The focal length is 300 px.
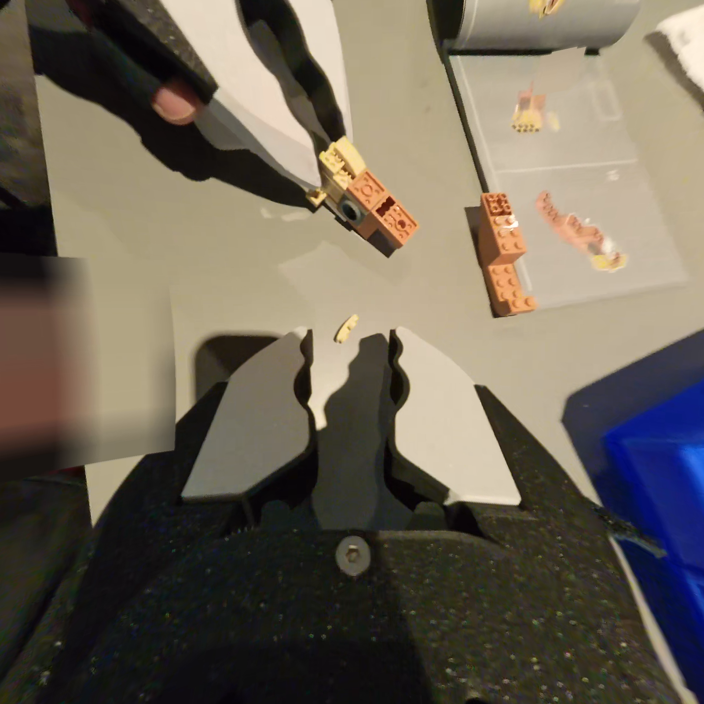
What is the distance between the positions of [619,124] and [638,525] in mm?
270

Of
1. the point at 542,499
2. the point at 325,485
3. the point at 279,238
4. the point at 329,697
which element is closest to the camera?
the point at 329,697

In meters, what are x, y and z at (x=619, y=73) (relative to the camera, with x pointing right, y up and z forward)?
(0.208, 0.217, 0.230)

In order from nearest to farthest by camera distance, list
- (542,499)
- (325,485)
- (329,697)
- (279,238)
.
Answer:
(329,697), (542,499), (325,485), (279,238)

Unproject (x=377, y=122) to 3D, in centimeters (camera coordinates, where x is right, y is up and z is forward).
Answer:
(1.7, 14.7, 19.0)

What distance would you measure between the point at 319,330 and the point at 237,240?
0.07 m

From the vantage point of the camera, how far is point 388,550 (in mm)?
50

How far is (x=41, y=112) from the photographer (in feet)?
0.52

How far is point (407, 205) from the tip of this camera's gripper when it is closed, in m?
0.10

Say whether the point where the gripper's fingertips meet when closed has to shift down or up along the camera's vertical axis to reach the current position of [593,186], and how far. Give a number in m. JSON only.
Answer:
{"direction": "up", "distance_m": 0.103}

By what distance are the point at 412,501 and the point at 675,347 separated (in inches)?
9.09

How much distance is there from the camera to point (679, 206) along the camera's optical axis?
21.4cm

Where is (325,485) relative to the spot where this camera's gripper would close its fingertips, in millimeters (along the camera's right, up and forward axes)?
(-13, -76, 2)

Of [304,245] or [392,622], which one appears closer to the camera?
[392,622]

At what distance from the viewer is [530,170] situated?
0.20 meters

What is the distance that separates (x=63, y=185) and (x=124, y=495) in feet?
0.59

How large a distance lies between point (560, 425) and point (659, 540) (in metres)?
0.07

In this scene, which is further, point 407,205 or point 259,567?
point 407,205

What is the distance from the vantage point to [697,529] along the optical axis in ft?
0.41

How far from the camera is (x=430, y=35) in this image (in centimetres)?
21.0

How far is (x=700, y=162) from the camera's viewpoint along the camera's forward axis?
22.5 cm

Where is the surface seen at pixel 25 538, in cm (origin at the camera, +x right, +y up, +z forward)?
(-18.4, -10.5, 16.7)

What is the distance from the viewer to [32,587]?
0.540 feet

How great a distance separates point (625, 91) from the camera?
0.23 m

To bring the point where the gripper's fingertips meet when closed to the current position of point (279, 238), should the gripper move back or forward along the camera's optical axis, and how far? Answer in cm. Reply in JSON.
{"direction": "forward", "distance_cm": 2.3}

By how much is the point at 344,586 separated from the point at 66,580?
23.1 cm

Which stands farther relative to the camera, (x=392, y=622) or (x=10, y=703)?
(x=10, y=703)
